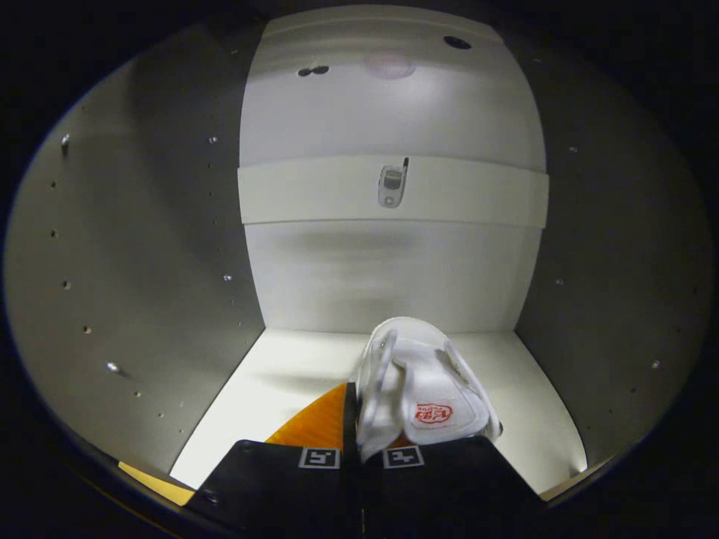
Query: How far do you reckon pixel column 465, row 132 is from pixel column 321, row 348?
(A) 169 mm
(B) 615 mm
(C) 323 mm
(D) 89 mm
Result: C
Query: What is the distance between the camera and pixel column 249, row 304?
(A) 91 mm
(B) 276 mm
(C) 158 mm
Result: B
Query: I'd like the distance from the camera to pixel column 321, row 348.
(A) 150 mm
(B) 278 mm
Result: B
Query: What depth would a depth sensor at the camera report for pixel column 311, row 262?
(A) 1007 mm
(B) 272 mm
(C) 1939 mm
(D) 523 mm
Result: B
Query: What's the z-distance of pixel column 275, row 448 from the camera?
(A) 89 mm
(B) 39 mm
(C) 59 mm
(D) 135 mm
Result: C
